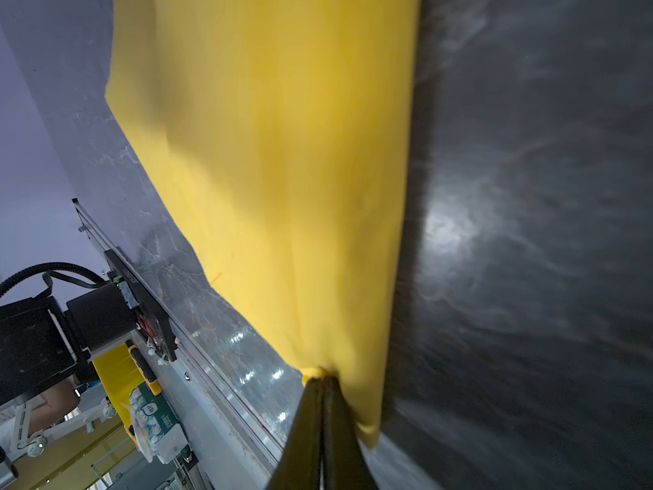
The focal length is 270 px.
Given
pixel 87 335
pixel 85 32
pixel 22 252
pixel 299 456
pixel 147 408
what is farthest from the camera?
pixel 147 408

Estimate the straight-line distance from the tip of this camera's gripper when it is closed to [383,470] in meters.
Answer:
0.036

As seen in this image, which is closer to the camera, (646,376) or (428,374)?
(646,376)

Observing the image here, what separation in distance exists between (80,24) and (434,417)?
223 mm

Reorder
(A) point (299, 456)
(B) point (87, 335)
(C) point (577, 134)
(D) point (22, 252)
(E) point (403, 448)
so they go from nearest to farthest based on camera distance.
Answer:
(C) point (577, 134) < (A) point (299, 456) < (E) point (403, 448) < (B) point (87, 335) < (D) point (22, 252)

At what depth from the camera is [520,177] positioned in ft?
0.136

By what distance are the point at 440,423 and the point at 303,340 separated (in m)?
0.042

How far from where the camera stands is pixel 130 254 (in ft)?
0.984

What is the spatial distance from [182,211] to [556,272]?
132 millimetres

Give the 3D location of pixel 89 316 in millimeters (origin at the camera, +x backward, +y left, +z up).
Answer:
(-299, 261, -73)

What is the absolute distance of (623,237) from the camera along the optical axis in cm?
3.7

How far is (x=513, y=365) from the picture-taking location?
2.11 inches

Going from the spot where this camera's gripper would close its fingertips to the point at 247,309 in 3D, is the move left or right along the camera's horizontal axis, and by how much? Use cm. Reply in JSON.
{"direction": "left", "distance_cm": 3.0}

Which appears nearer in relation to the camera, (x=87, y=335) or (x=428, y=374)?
(x=428, y=374)

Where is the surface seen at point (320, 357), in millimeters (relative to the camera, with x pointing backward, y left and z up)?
(-85, 2, -32)

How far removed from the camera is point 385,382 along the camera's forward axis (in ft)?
0.267

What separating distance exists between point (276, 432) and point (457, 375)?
0.475ft

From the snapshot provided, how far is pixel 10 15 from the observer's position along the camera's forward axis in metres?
0.276

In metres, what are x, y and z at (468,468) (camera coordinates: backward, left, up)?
(-0.072, -0.036, -0.053)

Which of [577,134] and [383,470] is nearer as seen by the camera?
[577,134]

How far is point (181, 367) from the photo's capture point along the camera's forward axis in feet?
1.053

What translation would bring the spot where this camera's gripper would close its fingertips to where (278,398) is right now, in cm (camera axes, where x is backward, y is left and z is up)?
(-5.1, 2.3, -2.8)

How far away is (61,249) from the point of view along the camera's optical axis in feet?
1.778

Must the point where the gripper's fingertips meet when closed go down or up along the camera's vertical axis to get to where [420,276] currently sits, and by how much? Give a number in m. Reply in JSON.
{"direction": "up", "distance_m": 0.041}

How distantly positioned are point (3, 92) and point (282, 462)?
64.1 cm

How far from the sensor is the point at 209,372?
234 millimetres

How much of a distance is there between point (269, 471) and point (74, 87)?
12.26 inches
